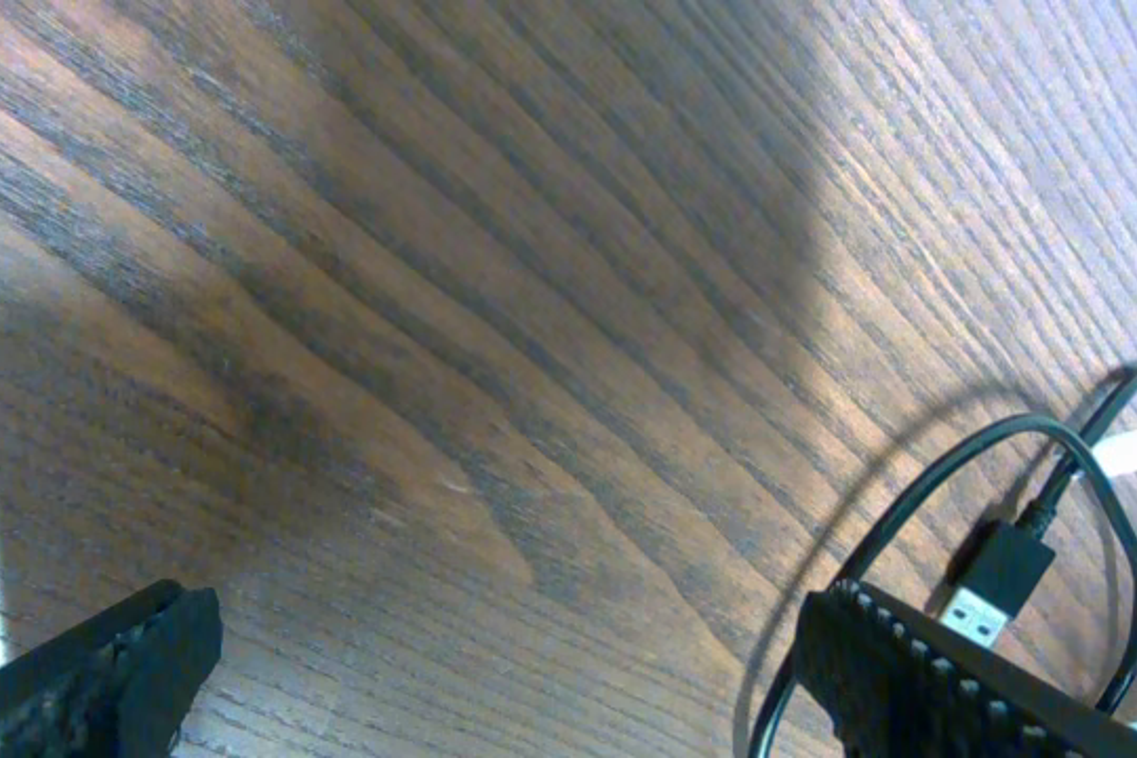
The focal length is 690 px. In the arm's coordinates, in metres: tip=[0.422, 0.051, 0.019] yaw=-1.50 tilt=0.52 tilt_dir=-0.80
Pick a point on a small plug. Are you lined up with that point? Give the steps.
Small plug: pixel (1003, 569)
Where the gripper would land: (445, 549)
Offset right in the image ≈ 0.148 m
Offset up in the image ≈ -0.025 m
Image right, in the arm's axes = (cos(yaw), sin(yaw)) = (cos(-1.50), sin(-1.50)) = (0.071, -0.997)
Image up, in the arm's axes = (-sin(yaw), cos(yaw)) = (0.997, 0.071)
Move = offset right × image right + offset up × image up = 0.148 × (0.071, -0.997) + (-0.025) × (0.997, 0.071) = (-0.014, -0.149) m
Goal = tip + move = (0.422, 0.051) + (-0.014, -0.149) = (0.408, -0.098) m
Length of the move = √((-0.014)² + (-0.149)²) = 0.150 m
Lined up (within 0.02 m)? 0.150 ≥ 0.02, so no
